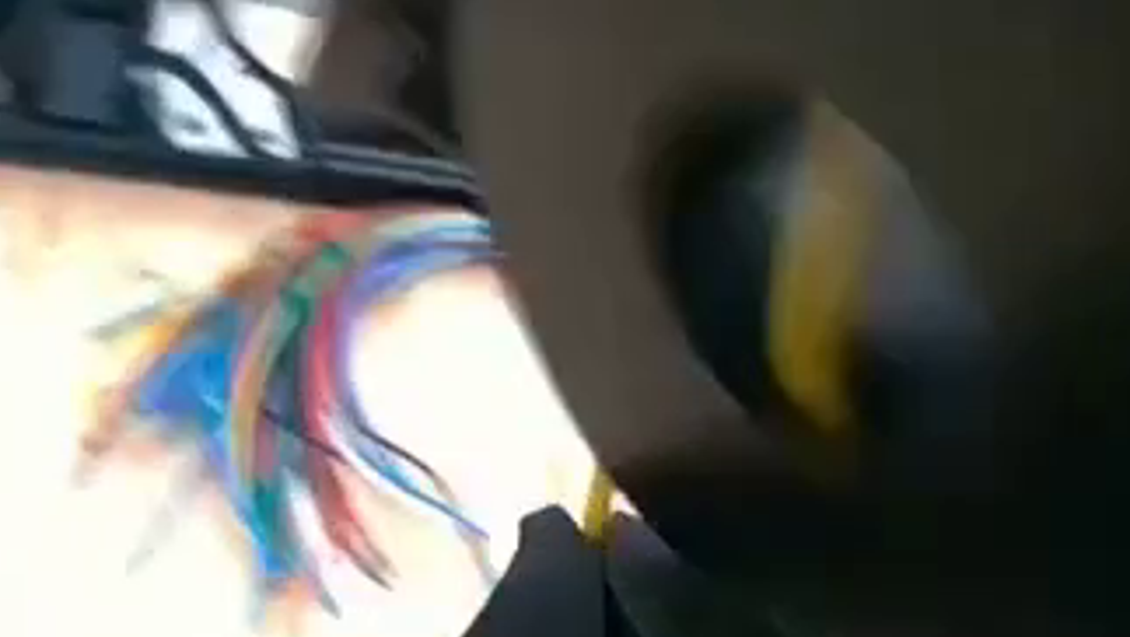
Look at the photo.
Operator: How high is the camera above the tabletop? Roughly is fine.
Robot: 25 cm
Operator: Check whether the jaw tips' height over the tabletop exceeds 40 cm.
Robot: No
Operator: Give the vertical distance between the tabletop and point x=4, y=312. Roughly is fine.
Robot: 0 cm
